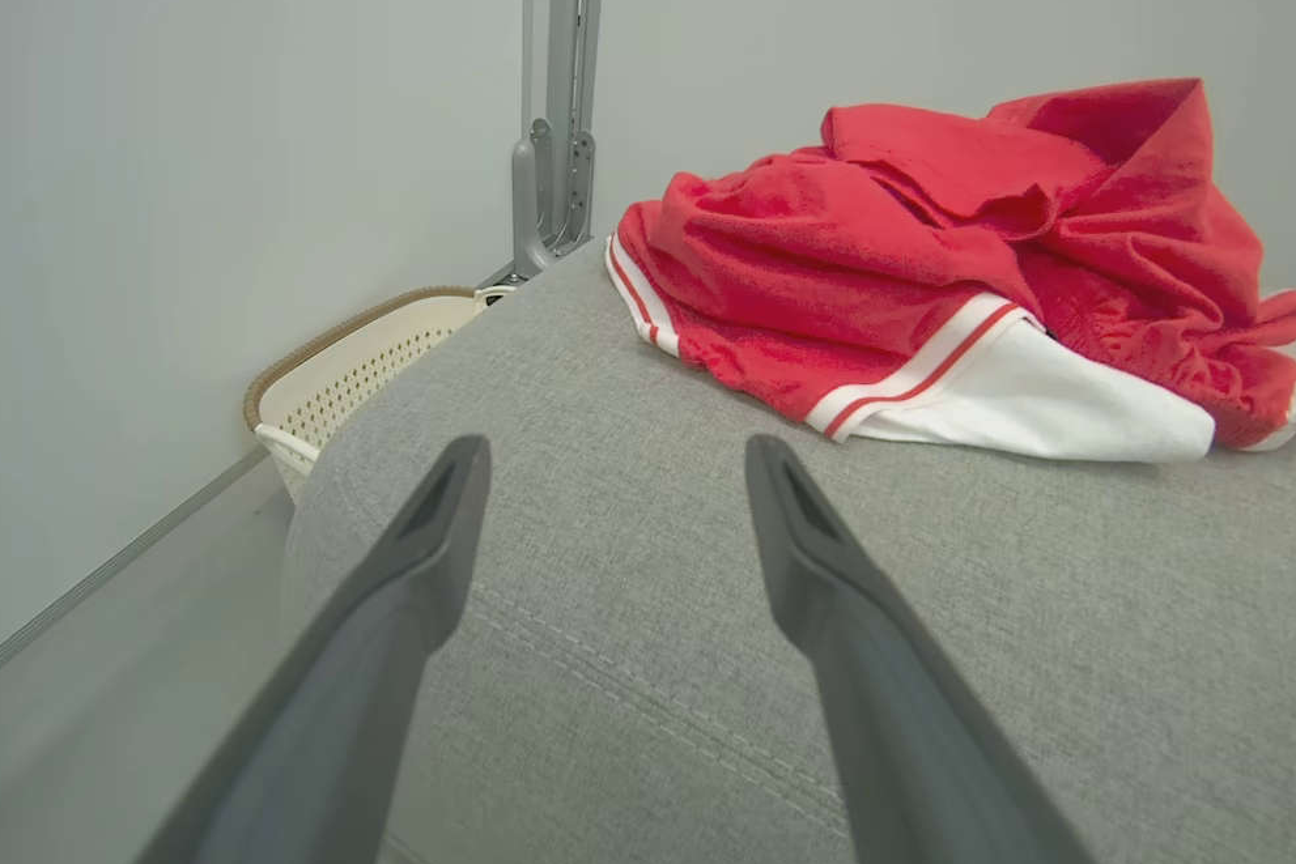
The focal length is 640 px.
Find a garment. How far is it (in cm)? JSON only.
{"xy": [939, 258], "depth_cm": 23.4}
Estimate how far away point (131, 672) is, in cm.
49.9
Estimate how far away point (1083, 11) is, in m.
0.615
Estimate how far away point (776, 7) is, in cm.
75.0
